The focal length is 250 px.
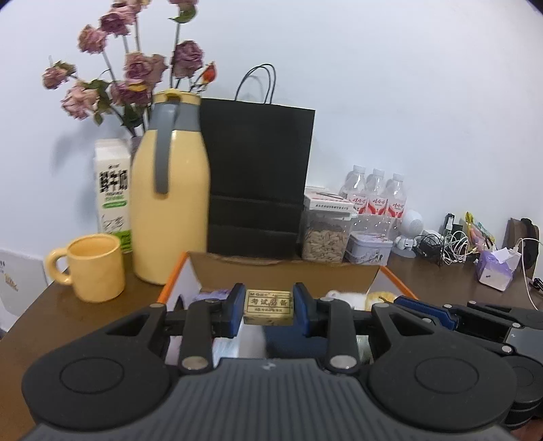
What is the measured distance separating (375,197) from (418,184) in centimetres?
19.0

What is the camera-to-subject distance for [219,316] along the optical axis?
0.320 feet

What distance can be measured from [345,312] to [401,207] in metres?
0.62

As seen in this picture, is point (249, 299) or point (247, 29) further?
point (247, 29)

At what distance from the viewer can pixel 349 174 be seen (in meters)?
0.63

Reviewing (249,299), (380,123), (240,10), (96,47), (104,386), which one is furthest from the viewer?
(380,123)

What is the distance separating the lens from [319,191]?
559mm

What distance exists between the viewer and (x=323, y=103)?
0.57 metres

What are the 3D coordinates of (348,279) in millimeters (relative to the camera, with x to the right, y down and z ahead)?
(131, 88, 401)

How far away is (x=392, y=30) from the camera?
0.50 meters

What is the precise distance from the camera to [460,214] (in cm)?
71.6

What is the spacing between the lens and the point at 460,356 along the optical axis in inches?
1.95

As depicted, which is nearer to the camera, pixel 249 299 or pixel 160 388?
pixel 160 388

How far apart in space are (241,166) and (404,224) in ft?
1.55

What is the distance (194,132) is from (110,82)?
0.27 meters

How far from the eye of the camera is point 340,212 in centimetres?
49.5

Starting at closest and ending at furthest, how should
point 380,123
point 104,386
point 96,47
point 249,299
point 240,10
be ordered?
point 104,386 < point 249,299 < point 96,47 < point 240,10 < point 380,123

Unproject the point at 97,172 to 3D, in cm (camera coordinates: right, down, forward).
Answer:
(-31.8, -10.1, 38.2)

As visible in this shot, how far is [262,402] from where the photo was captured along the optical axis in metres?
0.04

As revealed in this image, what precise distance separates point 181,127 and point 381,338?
14.53 inches

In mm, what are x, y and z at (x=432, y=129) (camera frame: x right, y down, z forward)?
(495, -296, 613)

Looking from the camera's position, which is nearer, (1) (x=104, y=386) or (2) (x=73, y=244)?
(1) (x=104, y=386)

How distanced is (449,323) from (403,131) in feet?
2.07
